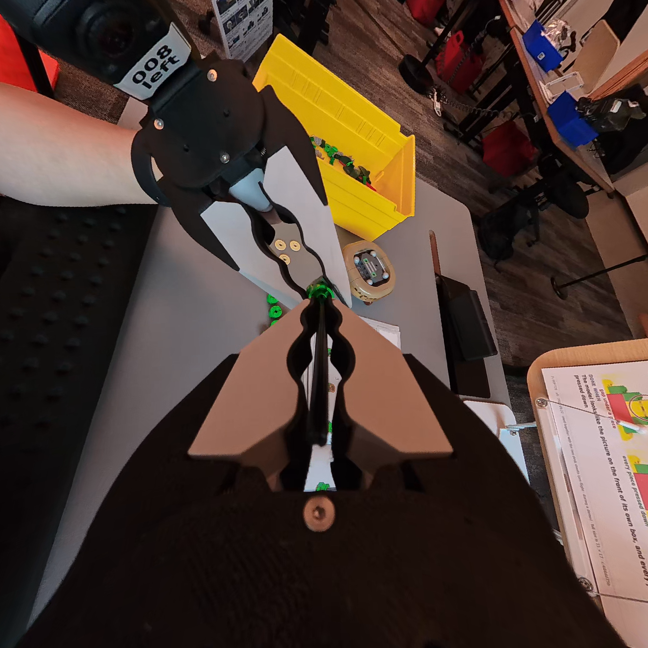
By my estimate, the tan pot model at [370, 271] is 16.3 inches from the camera.
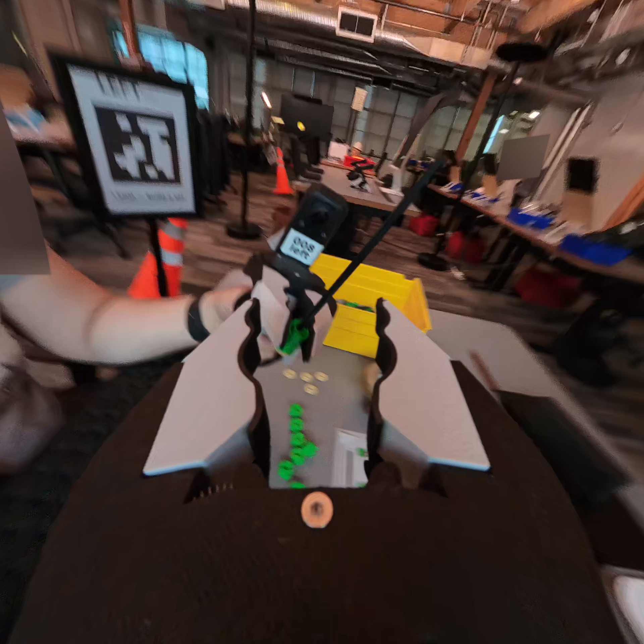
By my estimate, the spot at [59, 483] is 9.6 inches from the camera.
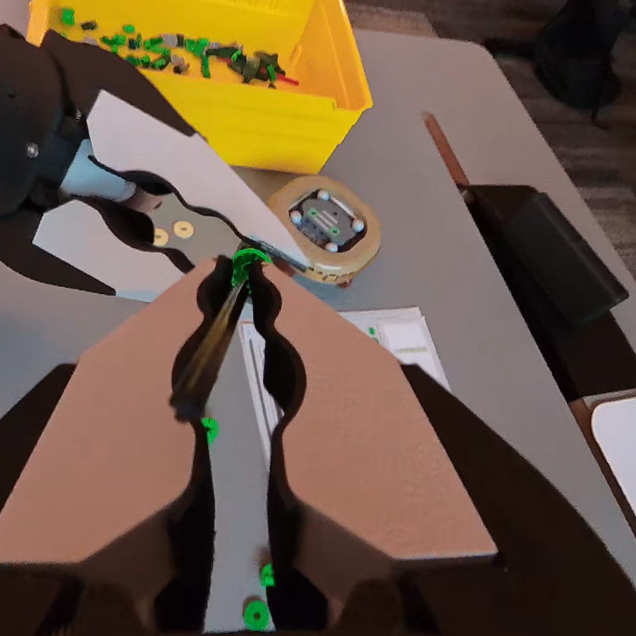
By my estimate, the black axle at [205, 352] is 3.9 inches from the camera.
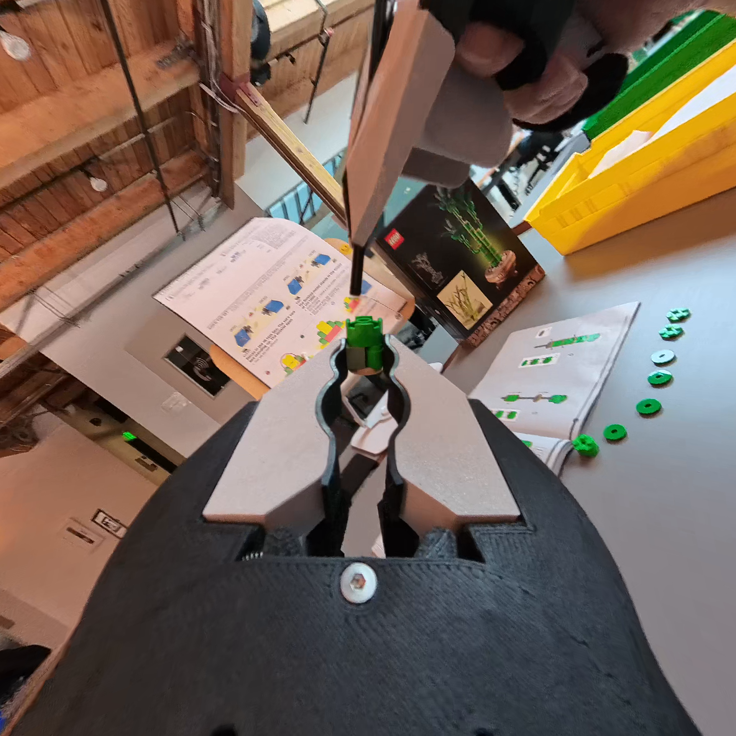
By my estimate, the lego box at [463, 262] is 21.1 inches from the camera.
